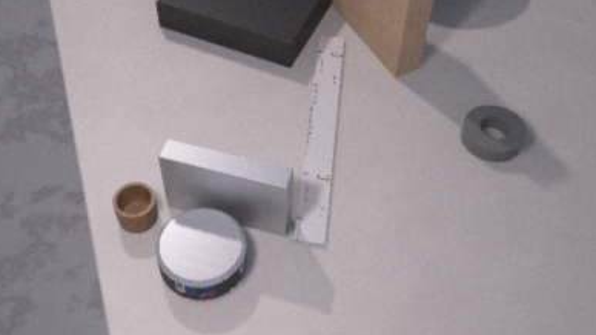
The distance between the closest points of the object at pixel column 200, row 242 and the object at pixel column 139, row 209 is 2cm.
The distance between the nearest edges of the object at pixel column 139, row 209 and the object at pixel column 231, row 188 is 1cm.
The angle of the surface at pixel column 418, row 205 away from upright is 90°.
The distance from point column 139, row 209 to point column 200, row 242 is 9cm.
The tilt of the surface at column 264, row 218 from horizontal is 90°.
